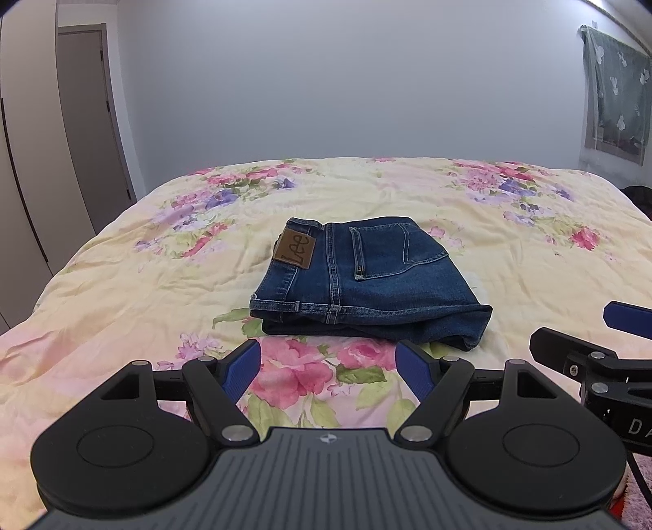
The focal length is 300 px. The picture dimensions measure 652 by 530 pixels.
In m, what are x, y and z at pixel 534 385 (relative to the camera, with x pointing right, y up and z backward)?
(0.061, -0.034, -0.071)

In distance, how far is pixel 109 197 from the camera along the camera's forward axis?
2.124m

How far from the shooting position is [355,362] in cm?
30.7

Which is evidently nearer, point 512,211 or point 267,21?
point 512,211

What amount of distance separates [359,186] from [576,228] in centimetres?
53.8

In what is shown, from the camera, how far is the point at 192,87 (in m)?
1.913

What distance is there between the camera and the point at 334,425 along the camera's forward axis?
0.249 meters

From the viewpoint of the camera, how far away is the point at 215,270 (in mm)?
466

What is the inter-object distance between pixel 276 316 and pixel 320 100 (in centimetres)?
193.0

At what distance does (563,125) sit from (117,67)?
12.278ft

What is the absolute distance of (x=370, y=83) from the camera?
170.7 centimetres

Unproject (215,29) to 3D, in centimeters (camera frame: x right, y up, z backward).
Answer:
(-84.1, 181.9, -161.2)

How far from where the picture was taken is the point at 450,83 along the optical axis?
5.204 ft

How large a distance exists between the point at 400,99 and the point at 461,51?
56.4 cm

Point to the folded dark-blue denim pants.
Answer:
(363, 281)

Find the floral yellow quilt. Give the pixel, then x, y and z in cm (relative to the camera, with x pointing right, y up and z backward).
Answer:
(509, 253), at (31.7, 3.3, -46.0)

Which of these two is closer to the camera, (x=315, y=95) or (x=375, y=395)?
(x=375, y=395)

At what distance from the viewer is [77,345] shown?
32.1 cm

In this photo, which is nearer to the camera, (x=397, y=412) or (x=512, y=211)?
(x=397, y=412)
